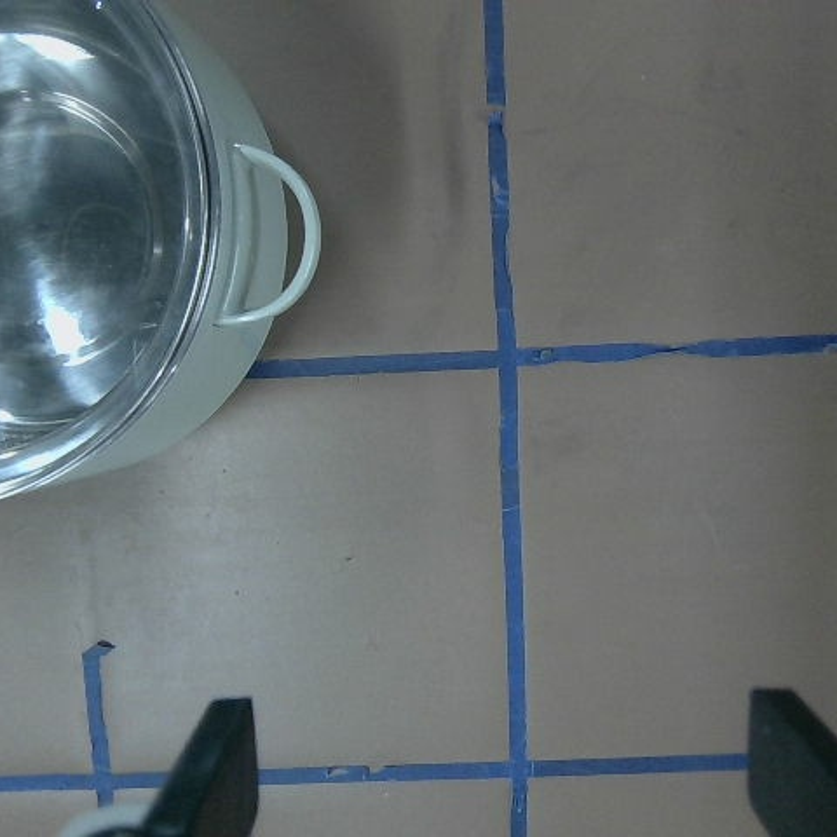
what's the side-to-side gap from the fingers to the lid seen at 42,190 Left: 0.206 m.
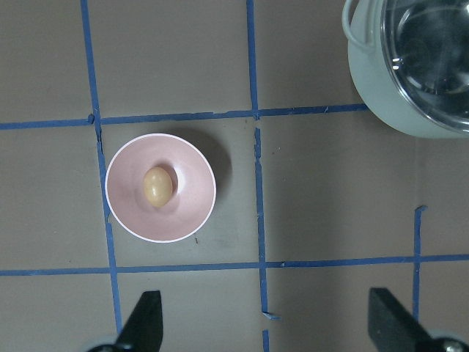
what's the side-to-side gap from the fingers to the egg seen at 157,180 Left: 0.127 m.
